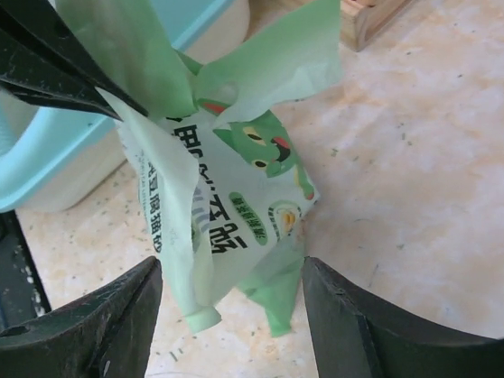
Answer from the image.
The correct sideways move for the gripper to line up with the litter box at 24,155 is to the left.
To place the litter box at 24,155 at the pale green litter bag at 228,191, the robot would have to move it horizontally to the right in the image.
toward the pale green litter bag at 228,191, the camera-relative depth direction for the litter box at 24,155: closer
